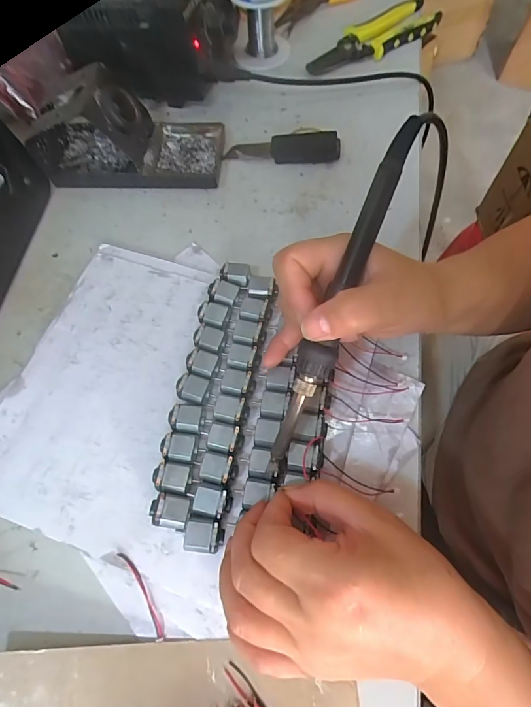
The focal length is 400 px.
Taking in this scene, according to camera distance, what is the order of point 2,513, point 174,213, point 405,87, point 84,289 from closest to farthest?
point 2,513
point 84,289
point 174,213
point 405,87

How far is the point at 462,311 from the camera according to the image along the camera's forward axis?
10.02 inches

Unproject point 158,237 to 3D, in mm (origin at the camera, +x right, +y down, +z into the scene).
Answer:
(-94, -102, 352)

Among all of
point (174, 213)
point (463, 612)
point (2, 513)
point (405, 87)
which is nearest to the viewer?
point (463, 612)

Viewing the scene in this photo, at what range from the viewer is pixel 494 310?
0.275 m

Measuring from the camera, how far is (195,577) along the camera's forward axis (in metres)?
0.241

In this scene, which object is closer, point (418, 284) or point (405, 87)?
point (418, 284)

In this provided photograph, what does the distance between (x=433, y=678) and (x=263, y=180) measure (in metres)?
0.369

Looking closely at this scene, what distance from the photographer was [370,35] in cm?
43.0

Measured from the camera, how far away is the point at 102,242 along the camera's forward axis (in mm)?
354

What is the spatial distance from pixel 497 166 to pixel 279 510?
4.969ft

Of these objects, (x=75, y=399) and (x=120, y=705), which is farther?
(x=75, y=399)

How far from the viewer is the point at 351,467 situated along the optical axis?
0.862 ft

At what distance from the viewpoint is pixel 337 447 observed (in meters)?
0.267

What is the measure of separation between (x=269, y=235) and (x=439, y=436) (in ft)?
0.856

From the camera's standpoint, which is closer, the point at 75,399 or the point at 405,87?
the point at 75,399

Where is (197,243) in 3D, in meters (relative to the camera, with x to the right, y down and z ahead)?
(-0.058, -0.095, 0.345)

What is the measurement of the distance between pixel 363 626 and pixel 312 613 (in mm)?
22

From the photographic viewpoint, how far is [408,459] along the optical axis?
264 mm

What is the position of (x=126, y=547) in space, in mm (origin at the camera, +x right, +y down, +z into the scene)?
(-86, 121, 249)

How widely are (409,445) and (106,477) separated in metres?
0.203

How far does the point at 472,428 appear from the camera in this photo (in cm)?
32.2

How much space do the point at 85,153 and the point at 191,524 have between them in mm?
346
